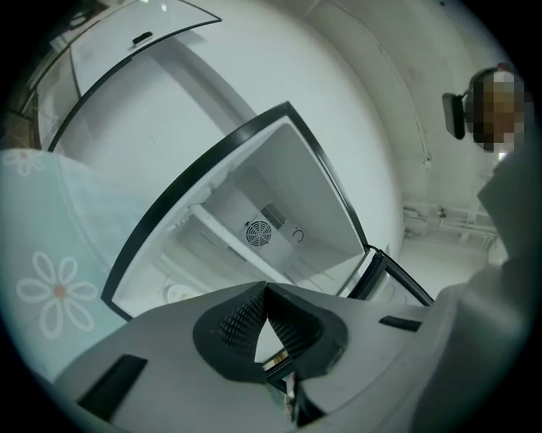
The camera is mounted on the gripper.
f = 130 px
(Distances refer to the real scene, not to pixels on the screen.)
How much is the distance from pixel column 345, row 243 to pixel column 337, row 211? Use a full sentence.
Taking depth into account, pixel column 345, row 243 and pixel column 337, row 211 are 122 mm apart.
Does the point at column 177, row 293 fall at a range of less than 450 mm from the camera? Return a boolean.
True
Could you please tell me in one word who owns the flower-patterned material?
Unknown
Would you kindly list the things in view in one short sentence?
There is a gripper, an open white compartment with a round vent, pale blue flower-patterned material, a white wall and a person with a pixelated face.
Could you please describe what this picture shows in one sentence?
A wide-angle view from a gripper shows an open white compartment with dark edges and a round vent inside, next to pale blue flower-patterned material, with a person whose face is pixelated at the right.
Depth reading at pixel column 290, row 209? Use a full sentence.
The camera sees pixel column 290, row 209 at a depth of 412 mm.
